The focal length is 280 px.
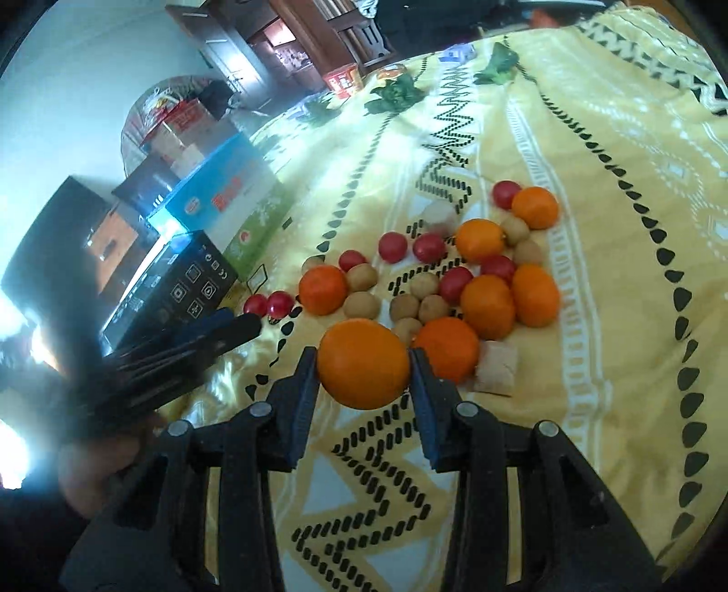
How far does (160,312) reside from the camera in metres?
0.222

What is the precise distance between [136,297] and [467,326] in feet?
1.012

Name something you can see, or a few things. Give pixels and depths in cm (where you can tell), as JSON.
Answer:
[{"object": "bedspread", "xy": [592, 150]}, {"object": "orange", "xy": [363, 363], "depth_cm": 10.0}]

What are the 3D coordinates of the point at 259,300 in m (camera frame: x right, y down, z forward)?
(-0.108, 0.012, 0.290)

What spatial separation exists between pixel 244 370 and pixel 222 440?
0.194 m

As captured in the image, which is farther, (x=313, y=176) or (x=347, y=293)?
(x=313, y=176)

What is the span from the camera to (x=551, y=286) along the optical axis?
145 millimetres

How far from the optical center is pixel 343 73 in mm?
725

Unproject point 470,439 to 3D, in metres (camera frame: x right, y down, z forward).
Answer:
(0.030, 0.041, 0.064)

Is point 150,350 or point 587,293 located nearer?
point 587,293

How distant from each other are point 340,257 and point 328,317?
0.203 ft

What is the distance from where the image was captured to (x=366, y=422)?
0.538 ft

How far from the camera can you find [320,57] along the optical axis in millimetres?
1489

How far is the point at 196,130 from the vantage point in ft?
4.634

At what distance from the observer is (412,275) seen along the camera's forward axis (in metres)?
0.233

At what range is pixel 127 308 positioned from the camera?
221 millimetres

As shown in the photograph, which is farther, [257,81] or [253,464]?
[257,81]

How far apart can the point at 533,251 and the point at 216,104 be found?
7.562 feet
